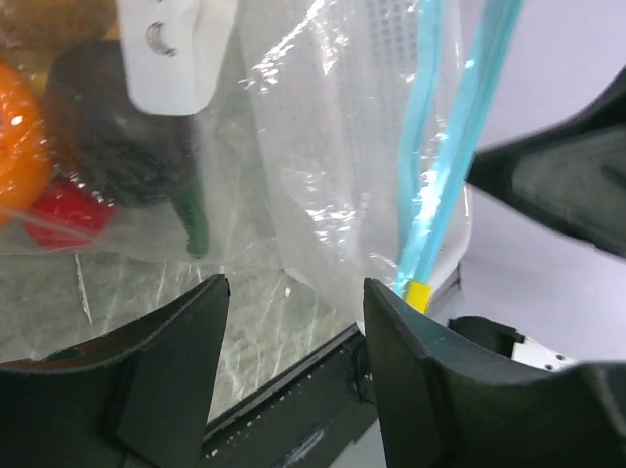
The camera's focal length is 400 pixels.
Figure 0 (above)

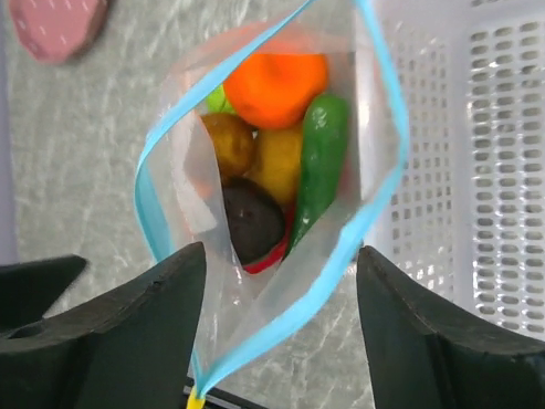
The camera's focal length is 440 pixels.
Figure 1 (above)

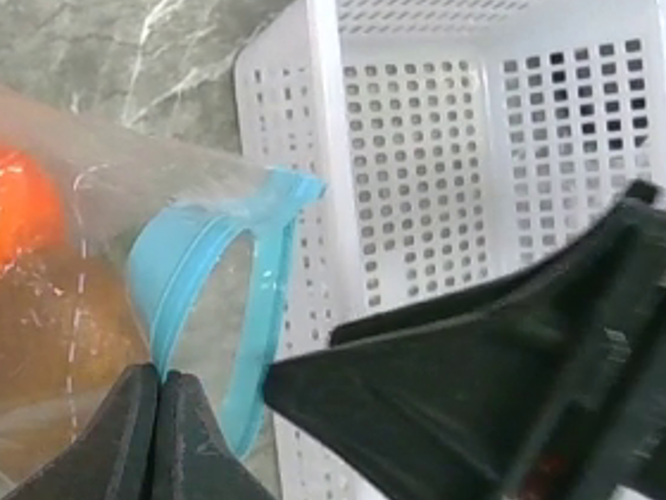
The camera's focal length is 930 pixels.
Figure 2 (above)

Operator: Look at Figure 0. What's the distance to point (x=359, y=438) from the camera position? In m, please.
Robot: It's roughly 0.472 m from the lens.
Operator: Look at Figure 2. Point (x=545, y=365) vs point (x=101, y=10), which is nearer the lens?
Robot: The nearer one is point (x=545, y=365).
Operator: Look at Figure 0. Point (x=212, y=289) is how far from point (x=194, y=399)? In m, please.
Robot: It comes to 0.034 m.
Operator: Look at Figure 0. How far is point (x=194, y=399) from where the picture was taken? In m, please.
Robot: Its depth is about 0.108 m.
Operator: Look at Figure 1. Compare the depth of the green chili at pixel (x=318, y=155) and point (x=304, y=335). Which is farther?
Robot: Point (x=304, y=335) is farther.
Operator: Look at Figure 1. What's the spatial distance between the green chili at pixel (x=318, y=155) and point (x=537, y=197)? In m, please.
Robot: Around 0.155 m.
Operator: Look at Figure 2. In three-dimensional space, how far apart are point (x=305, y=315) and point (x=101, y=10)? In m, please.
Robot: Roughly 0.162 m.
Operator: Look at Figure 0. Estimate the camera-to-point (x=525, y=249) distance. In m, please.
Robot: Looks like 0.680 m.
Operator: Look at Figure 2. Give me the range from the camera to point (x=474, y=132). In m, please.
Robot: I'd say 0.573 m.
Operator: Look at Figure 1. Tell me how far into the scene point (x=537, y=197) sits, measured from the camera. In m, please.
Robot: Close to 0.291 m.
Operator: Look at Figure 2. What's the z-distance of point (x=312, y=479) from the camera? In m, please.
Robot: The camera is 0.436 m from point (x=312, y=479).
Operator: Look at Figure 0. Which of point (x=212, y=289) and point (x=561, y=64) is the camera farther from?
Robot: The more distant is point (x=561, y=64).
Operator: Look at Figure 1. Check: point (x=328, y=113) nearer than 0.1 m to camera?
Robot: No
